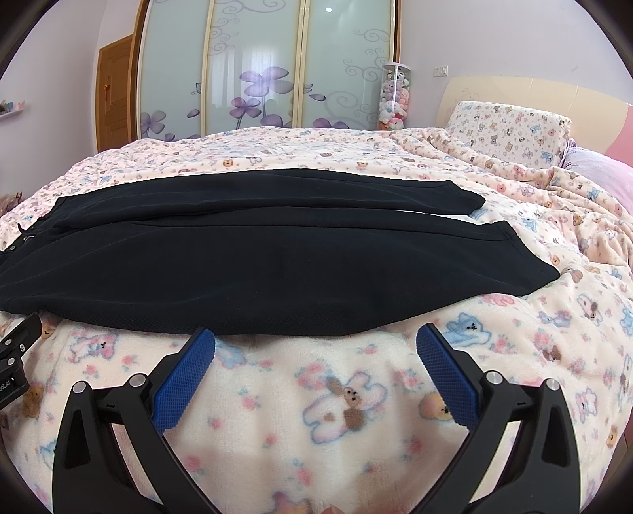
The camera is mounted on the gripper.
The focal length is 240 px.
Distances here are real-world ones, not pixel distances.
**Question:** distance from the spot at pixel <124, 158> to the spot at pixel <404, 424>?
**Answer:** 107.5 centimeters

**Question:** What's the camera depth reading for the spot at pixel <320, 212>?
**Answer:** 28.5 centimeters

**Question:** Work out how far the spot at pixel <355, 278> is from the camera's viewpoint.
**Answer:** 18.6 centimeters

**Question:** which is nearer, the spot at pixel <124, 158> or the spot at pixel <452, 312>
**Answer:** the spot at pixel <452, 312>

**Question:** Distance of the spot at pixel <349, 121> relative to the spot at pixel <185, 353>?
**Answer:** 236.6 centimeters

**Question:** Find which of the spot at pixel <349, 121> and the spot at pixel <185, 353> lies farther from the camera.
**Answer:** the spot at pixel <349, 121>

**Question:** Camera-to-spot at pixel <404, 424> range?
**Answer:** 8.7 centimeters

